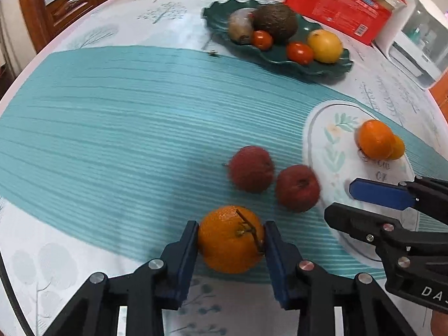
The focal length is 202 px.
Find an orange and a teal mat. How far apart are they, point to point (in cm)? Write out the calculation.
Orange: at (230, 244), depth ≈ 9.7 cm
Teal mat: at (114, 124), depth ≈ 15.3 cm
Difference in the image plane ≈ 12.8 cm
Depth difference = 15.3 - 9.7 = 5.6 cm
Distance = √(difference in the image plane² + depth difference²) = √(12.8² + 5.6²) = 14.0 cm
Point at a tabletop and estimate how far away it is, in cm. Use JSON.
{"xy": [222, 324], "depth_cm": 10.7}
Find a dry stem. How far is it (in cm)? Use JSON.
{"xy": [249, 225], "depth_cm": 10.2}
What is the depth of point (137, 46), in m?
0.20
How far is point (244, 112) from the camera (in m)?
0.18
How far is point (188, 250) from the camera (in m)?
0.09
